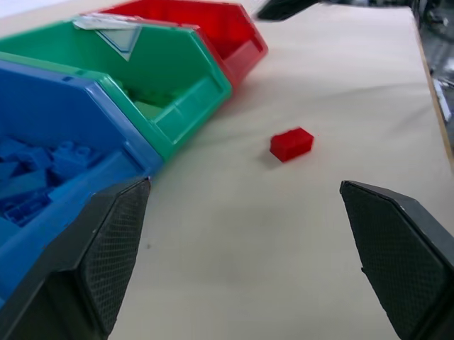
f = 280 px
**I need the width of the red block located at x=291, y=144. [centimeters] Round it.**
2

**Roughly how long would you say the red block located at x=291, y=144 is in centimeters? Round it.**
4

